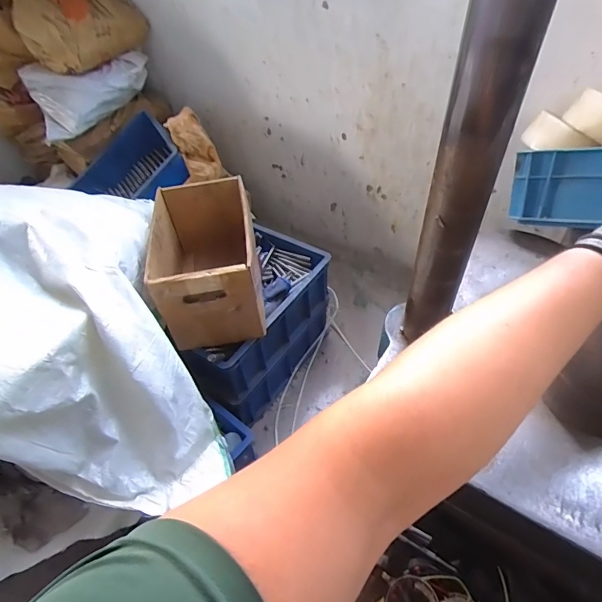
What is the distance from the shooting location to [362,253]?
137.8 centimetres

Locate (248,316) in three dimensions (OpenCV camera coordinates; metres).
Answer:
(-0.104, 0.031, 0.791)

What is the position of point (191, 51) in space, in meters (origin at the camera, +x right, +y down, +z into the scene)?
(-0.339, -0.770, 1.237)

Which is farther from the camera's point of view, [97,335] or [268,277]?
[268,277]

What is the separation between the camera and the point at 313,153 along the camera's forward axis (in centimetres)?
126.5

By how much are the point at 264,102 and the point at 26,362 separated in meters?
1.017

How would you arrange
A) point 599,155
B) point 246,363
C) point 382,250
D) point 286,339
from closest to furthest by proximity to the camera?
point 599,155
point 246,363
point 286,339
point 382,250

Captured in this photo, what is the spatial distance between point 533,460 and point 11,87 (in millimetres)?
1701

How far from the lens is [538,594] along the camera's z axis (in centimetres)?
62.6

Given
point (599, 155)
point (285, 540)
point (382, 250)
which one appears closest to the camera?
point (285, 540)

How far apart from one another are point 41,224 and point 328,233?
0.959 meters

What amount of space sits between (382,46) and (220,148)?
27.61 inches

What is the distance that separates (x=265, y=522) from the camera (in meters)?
0.196

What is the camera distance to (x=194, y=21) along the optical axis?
45.42 inches

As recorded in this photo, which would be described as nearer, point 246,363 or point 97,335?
point 97,335

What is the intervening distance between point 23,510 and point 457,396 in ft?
2.798

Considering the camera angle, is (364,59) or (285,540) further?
(364,59)

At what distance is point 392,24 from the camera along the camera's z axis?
0.909m

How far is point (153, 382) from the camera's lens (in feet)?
2.118

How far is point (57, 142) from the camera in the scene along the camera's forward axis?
4.068 ft

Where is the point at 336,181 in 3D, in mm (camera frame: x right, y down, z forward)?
(113, -383, 1291)

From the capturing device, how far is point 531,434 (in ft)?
1.698

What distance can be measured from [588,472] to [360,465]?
1.416 ft
